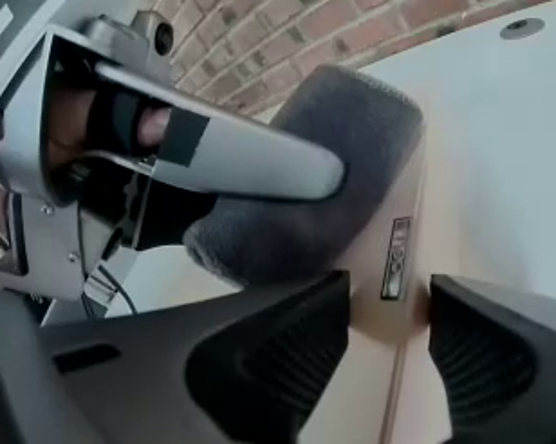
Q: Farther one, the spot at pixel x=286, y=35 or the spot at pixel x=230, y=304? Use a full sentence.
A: Of the spot at pixel x=286, y=35 and the spot at pixel x=230, y=304, the one sitting further away is the spot at pixel x=286, y=35.
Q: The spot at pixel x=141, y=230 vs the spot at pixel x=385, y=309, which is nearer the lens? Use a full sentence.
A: For the spot at pixel x=141, y=230 versus the spot at pixel x=385, y=309, closer to the camera is the spot at pixel x=385, y=309.
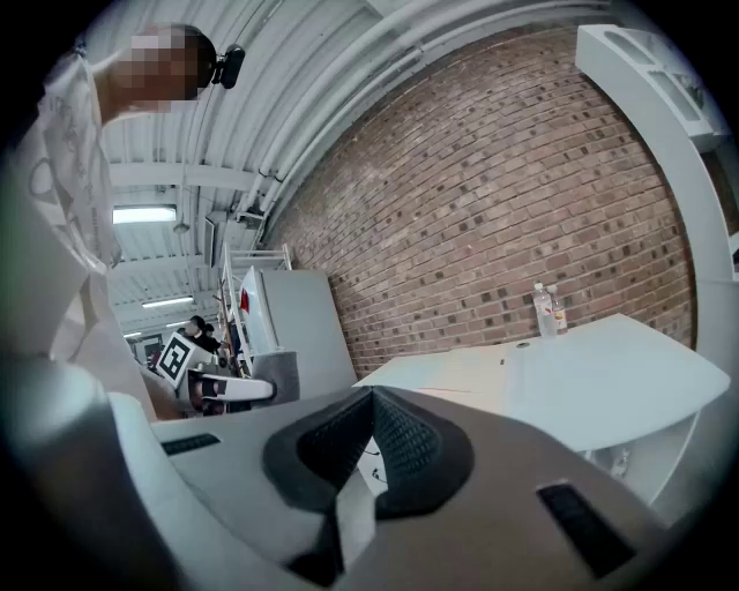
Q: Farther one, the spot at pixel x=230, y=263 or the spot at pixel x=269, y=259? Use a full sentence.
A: Of the spot at pixel x=230, y=263 and the spot at pixel x=269, y=259, the one sitting further away is the spot at pixel x=269, y=259.
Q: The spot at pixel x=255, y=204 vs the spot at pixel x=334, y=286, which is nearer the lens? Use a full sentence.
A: For the spot at pixel x=255, y=204 versus the spot at pixel x=334, y=286, closer to the camera is the spot at pixel x=334, y=286.
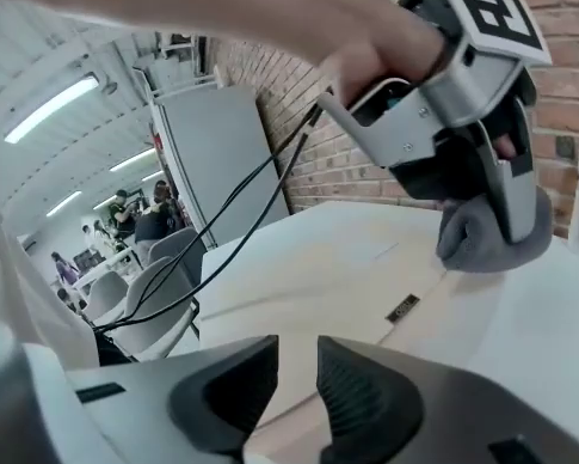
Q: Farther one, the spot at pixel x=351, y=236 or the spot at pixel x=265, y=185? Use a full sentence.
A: Of the spot at pixel x=351, y=236 and the spot at pixel x=265, y=185, the one sitting further away is the spot at pixel x=265, y=185.
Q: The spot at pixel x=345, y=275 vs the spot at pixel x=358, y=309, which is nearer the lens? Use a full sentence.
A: For the spot at pixel x=345, y=275 versus the spot at pixel x=358, y=309, closer to the camera is the spot at pixel x=358, y=309.
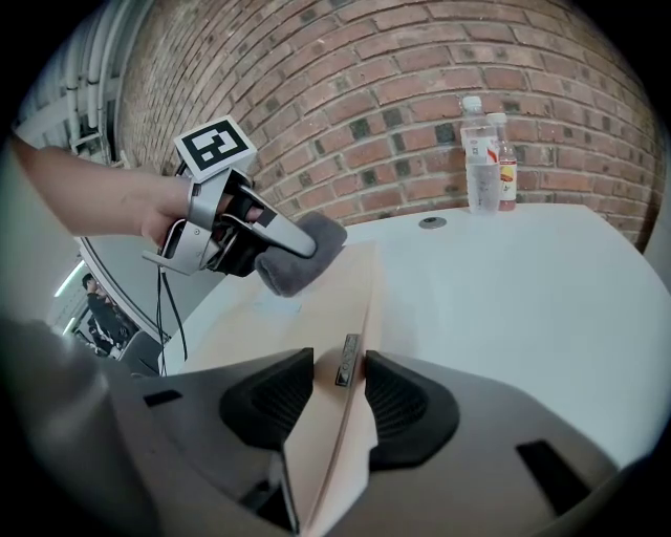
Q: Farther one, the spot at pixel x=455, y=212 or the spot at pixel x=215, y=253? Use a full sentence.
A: Of the spot at pixel x=455, y=212 and the spot at pixel x=215, y=253, the one sitting further away is the spot at pixel x=455, y=212.
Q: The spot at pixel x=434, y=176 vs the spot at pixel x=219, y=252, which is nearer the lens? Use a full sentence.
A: For the spot at pixel x=434, y=176 versus the spot at pixel x=219, y=252, closer to the camera is the spot at pixel x=219, y=252.
